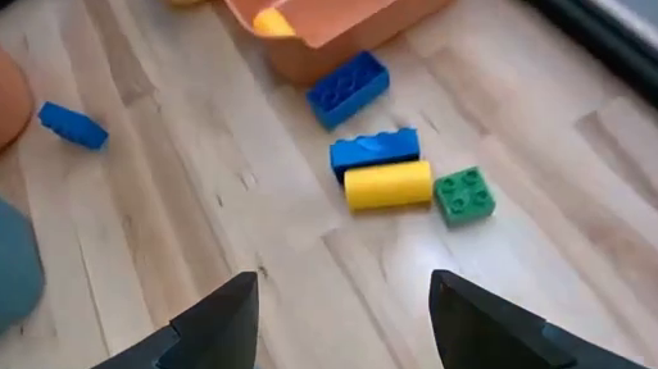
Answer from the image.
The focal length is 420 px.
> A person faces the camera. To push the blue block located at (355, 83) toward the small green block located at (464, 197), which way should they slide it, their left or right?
Left
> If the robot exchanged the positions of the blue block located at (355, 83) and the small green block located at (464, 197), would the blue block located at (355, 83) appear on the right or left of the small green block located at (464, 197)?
Right
